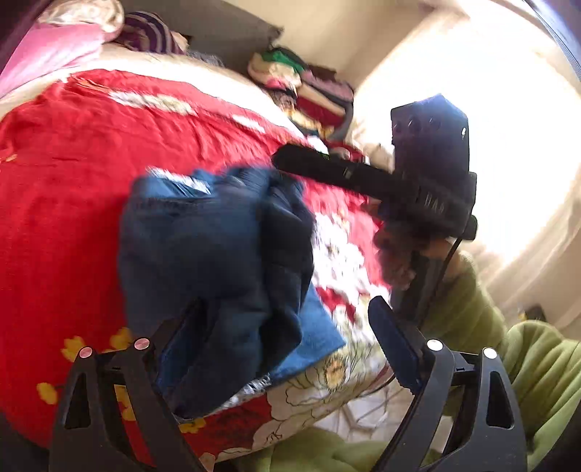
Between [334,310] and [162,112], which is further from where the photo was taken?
[162,112]

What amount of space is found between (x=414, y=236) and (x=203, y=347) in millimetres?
168

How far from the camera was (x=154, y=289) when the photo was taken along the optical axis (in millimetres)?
119

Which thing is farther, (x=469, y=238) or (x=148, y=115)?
(x=148, y=115)

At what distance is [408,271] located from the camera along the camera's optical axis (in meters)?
0.172

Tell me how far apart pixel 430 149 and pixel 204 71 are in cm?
124.8

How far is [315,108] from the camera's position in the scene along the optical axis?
64.79 inches

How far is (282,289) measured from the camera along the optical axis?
5.09 inches

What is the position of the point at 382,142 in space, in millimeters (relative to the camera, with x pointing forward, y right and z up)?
(1763, 861, 881)

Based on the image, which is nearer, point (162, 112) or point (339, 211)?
point (162, 112)

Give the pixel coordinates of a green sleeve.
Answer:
(526, 348)

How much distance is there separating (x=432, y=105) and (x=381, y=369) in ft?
1.049

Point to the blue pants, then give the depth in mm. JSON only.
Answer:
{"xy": [218, 261], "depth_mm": 111}

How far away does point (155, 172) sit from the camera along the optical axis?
16.9 cm

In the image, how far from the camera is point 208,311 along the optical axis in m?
0.108

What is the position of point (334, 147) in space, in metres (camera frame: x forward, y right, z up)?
(1.740, 0.388, 0.776)

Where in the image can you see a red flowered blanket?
(65,188)

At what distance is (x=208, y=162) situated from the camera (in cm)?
30.2

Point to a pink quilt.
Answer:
(43, 54)

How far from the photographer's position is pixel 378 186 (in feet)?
0.379

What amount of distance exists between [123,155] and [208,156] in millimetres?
136
